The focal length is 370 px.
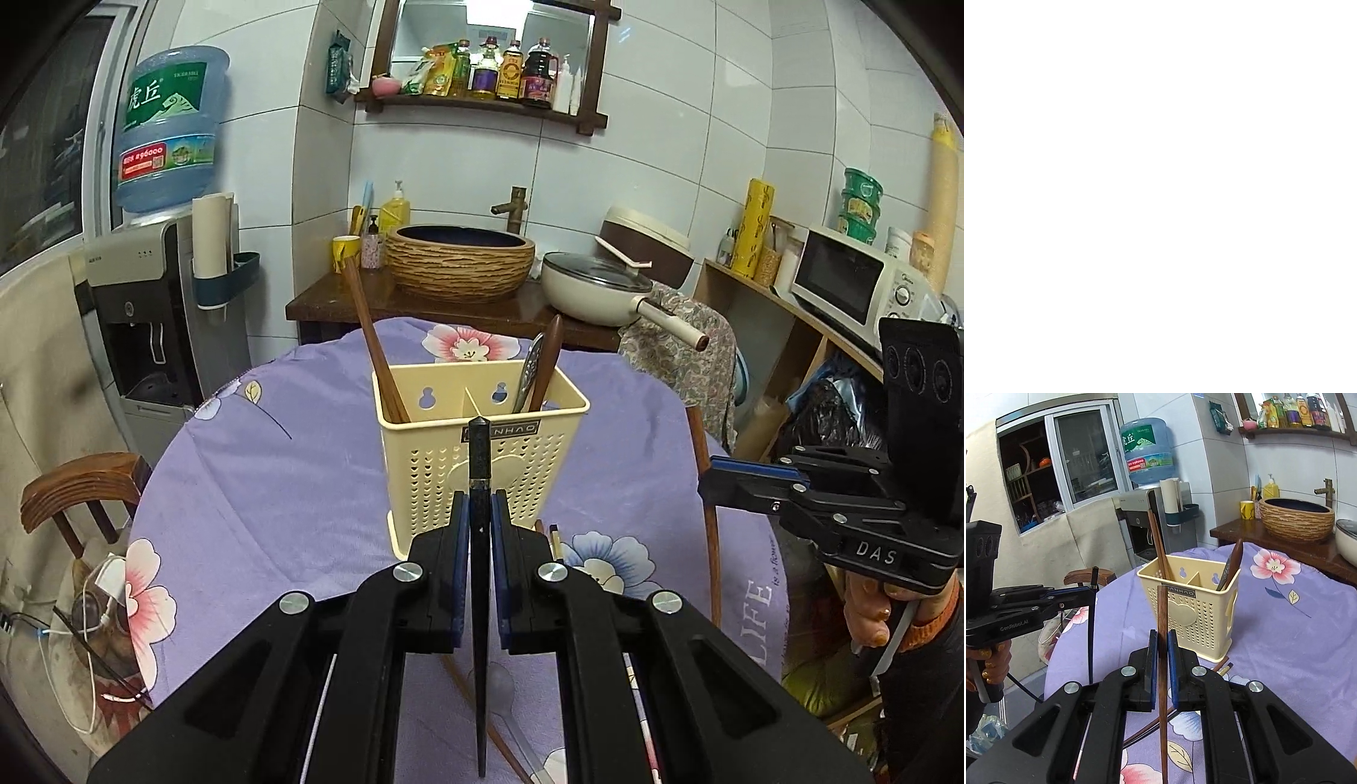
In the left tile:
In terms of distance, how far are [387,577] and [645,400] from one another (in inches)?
21.64

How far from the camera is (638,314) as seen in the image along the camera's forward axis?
0.793 m

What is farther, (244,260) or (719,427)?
(719,427)

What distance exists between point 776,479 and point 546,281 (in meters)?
0.788

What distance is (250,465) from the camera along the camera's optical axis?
34.9 centimetres

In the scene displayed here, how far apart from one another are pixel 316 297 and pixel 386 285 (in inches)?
7.30

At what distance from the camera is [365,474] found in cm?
37.2

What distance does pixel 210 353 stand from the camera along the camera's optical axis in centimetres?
68.9

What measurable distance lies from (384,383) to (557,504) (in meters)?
0.227

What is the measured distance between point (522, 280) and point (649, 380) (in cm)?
43.6

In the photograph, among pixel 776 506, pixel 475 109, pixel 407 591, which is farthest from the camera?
pixel 475 109

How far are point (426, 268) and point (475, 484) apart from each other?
73.7 centimetres

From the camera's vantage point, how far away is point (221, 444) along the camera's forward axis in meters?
0.362

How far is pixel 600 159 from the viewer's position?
0.963 m

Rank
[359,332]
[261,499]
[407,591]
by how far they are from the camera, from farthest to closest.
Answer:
[359,332] → [261,499] → [407,591]

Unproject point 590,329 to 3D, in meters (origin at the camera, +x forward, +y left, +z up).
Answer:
(0.826, -0.254, 0.179)

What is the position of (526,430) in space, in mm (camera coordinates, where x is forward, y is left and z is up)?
(240, -30, -16)

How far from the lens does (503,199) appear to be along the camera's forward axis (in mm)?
1049

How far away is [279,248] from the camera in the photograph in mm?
740

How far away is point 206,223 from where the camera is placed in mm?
491

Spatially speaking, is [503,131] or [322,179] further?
[503,131]

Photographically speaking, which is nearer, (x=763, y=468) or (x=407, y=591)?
(x=407, y=591)

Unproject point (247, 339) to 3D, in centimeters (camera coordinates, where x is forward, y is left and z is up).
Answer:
(86.6, 65.2, 18.2)
